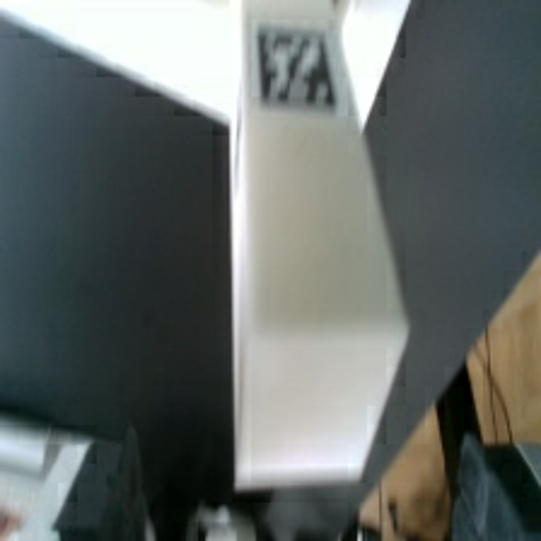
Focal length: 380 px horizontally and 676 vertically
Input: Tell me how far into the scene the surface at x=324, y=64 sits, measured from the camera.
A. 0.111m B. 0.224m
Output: A. 0.111m
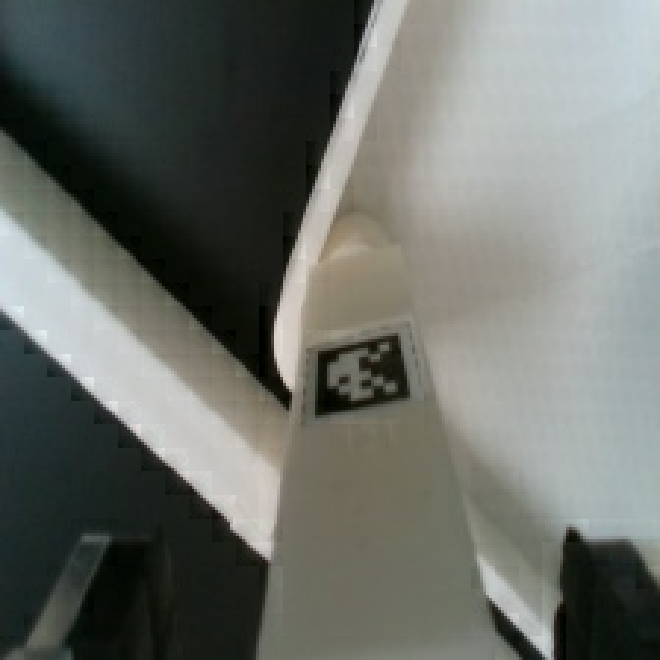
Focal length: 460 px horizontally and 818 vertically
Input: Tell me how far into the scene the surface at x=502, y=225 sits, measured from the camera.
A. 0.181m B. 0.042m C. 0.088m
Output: A. 0.181m
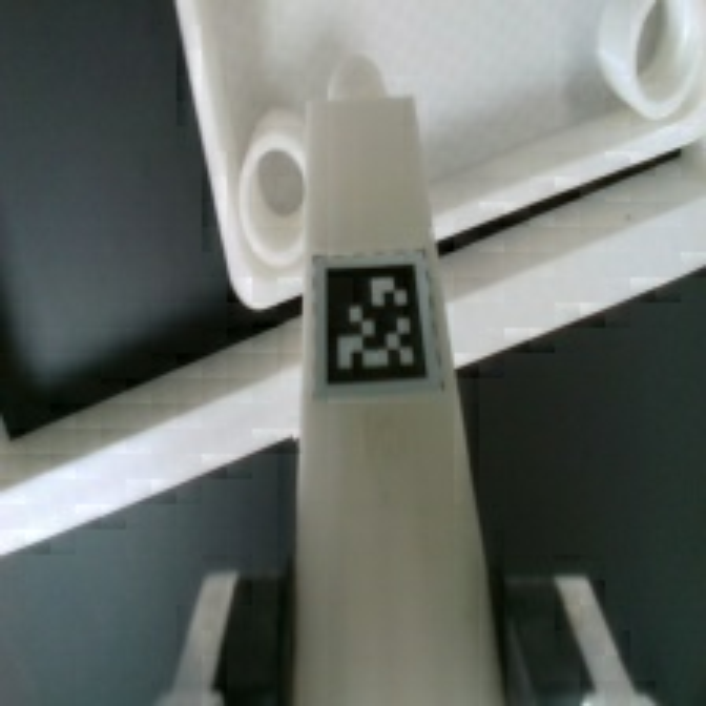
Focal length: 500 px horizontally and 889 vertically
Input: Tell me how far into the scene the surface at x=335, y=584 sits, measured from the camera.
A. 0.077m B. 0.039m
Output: A. 0.077m
